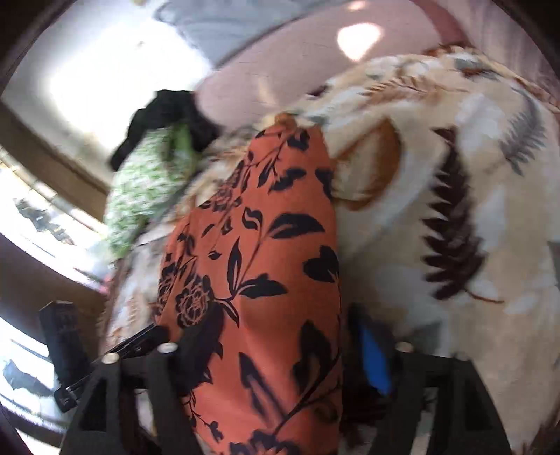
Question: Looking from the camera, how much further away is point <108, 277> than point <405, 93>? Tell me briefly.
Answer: 67.6 centimeters farther.

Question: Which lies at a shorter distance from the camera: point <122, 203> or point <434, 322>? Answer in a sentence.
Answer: That would be point <434, 322>.

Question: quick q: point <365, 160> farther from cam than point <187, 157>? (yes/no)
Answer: No.

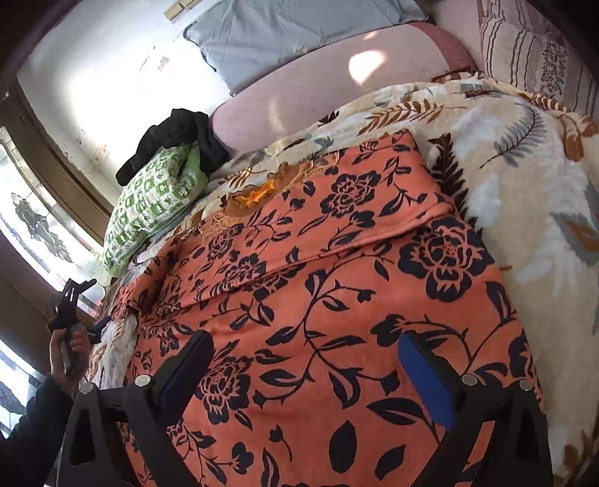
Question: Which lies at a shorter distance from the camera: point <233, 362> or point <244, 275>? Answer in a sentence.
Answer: That would be point <233, 362>.

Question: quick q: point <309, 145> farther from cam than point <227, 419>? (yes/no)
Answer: Yes.

